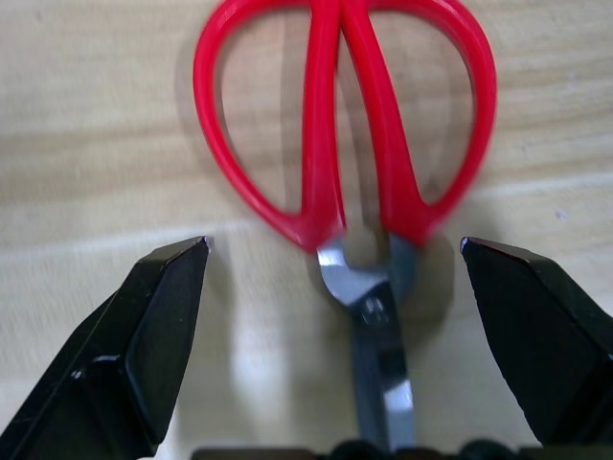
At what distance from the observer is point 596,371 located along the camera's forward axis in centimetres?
6.0

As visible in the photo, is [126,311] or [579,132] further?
[579,132]

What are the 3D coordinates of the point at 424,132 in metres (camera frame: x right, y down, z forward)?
(0.037, -0.031, 0.116)

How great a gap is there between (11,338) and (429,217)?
0.121m

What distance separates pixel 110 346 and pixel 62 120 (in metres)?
0.089

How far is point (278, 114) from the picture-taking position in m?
0.116

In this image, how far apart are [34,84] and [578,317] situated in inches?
6.17

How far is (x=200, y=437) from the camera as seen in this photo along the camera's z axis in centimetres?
10.1

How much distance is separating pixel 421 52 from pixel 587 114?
0.190 feet

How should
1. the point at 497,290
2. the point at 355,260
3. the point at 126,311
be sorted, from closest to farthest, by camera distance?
the point at 126,311
the point at 497,290
the point at 355,260

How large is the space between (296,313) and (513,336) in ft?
0.177

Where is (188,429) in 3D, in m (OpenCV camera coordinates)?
(-0.032, 0.054, 0.101)

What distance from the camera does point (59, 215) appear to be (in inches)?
4.39

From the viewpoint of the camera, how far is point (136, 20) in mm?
122

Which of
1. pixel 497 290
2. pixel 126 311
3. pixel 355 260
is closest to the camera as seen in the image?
pixel 126 311

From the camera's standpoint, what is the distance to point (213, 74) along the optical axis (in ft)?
0.383

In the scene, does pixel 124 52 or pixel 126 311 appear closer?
pixel 126 311

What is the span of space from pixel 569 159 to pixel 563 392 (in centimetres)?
8.3

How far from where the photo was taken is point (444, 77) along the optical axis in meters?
0.120

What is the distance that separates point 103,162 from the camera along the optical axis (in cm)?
11.5

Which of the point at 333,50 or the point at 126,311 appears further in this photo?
the point at 333,50

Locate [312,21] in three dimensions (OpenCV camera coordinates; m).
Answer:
(0.002, -0.064, 0.115)

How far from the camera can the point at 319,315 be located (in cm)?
10.6
